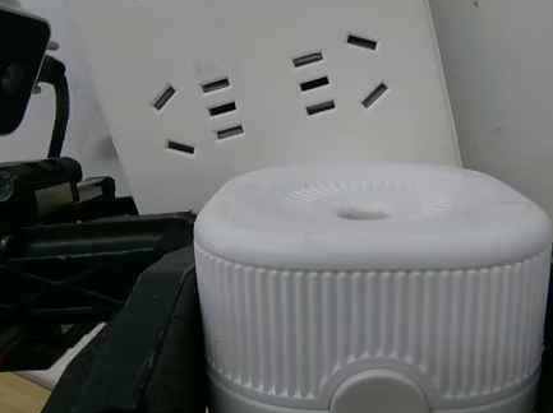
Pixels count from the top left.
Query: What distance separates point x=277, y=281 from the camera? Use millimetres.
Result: 66
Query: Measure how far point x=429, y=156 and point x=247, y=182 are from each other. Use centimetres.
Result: 6.5
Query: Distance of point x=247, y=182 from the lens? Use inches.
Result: 4.0
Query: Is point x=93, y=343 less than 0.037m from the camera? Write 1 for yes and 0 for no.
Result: 0
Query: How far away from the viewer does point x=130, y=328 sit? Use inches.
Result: 2.7
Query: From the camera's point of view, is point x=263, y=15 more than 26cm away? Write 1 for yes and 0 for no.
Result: 0
